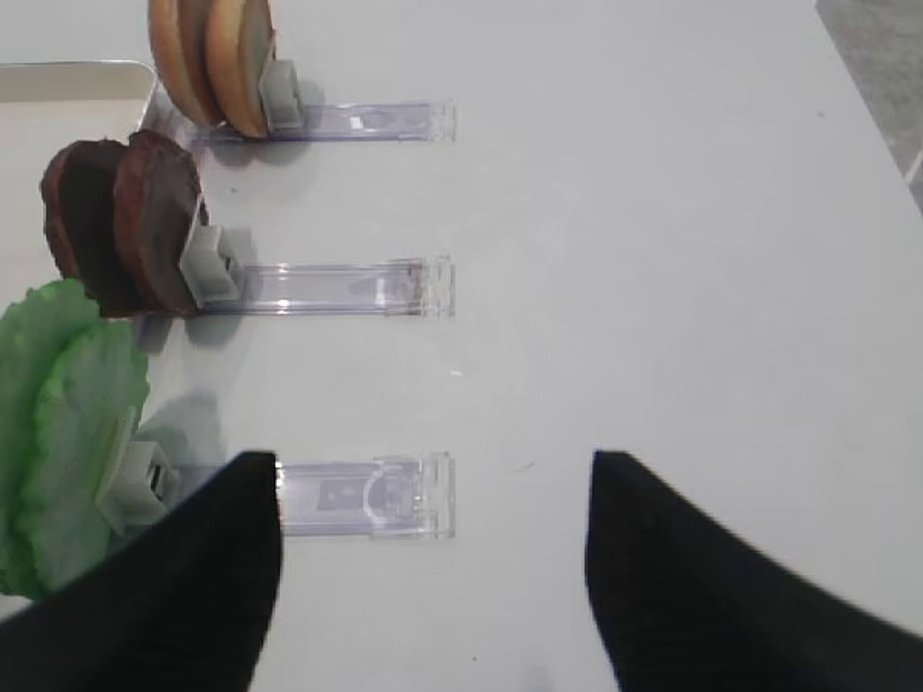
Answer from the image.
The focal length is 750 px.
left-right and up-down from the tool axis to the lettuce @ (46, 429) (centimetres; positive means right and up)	[-11.6, -3.9]
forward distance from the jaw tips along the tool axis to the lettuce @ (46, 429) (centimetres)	9.8
